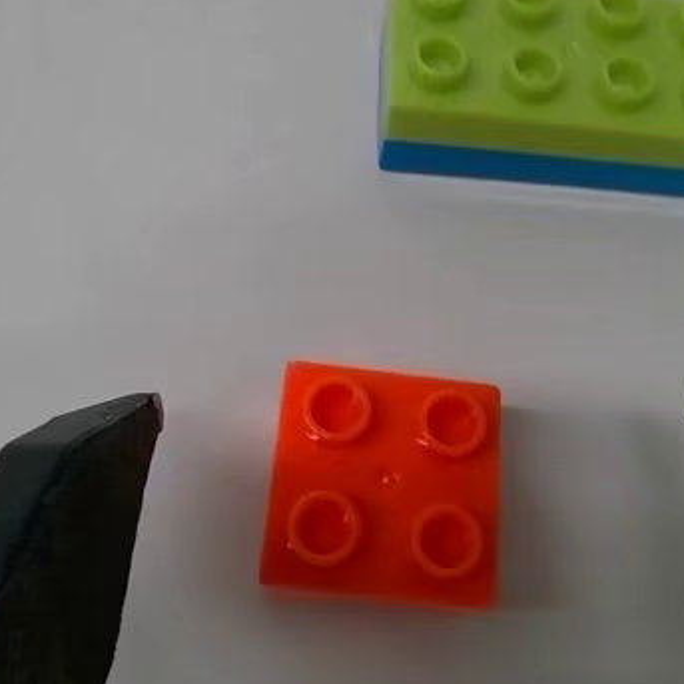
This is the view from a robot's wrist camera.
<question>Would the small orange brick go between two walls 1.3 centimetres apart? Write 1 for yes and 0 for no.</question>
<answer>0</answer>
